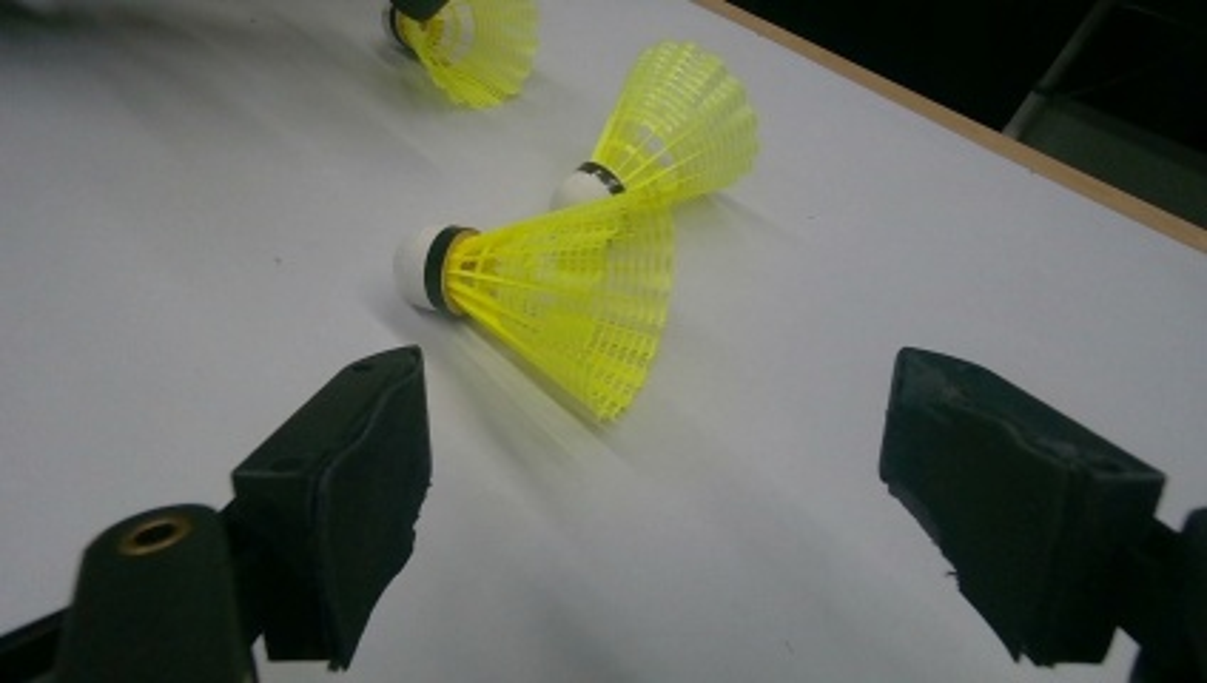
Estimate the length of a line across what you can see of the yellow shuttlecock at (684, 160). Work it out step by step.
Real span ≈ 5.1 cm
Opposite edges: (612, 116), (724, 185)
Span in the image = √((724 - 612)² + (185 - 116)²) = 132 px
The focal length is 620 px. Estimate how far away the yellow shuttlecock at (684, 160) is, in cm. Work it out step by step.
Depth = focal length × real span / span in the image = 620 × 5.1 / 132 = 24.0 cm
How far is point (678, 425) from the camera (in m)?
0.18
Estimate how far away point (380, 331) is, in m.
0.19
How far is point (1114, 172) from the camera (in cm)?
136.9
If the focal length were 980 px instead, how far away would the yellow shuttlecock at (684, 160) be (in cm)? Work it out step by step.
Depth = focal length × real span / span in the image = 980 × 5.1 / 132 = 37.9 cm
